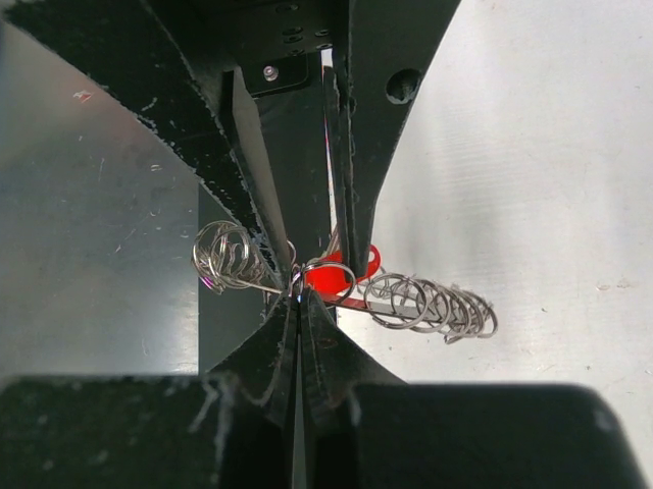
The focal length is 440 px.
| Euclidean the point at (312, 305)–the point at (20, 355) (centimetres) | 47.4 |
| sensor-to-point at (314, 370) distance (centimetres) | 8.1 |
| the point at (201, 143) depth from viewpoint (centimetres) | 10.2 |
